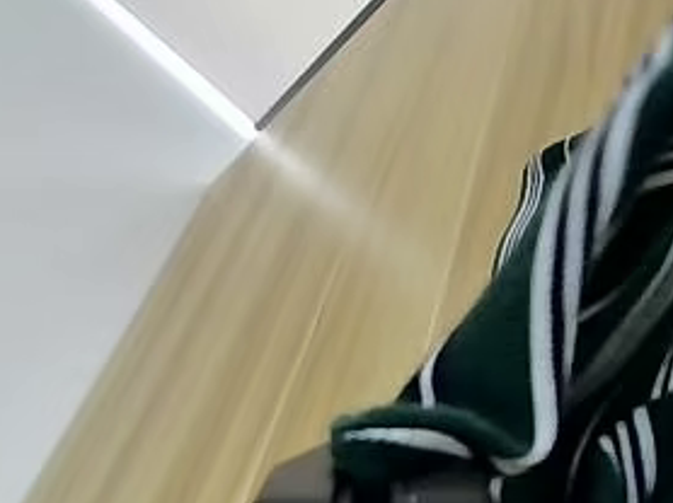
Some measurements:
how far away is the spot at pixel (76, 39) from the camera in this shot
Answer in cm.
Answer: Depth: 89.8 centimetres.
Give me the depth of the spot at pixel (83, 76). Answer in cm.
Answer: Estimated at 89.0 centimetres.
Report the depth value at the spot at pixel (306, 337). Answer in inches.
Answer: Looks like 17.1 inches.
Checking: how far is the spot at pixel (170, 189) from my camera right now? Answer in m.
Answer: Depth: 0.917 metres.
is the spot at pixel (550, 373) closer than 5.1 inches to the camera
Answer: yes
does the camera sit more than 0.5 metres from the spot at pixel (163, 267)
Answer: yes
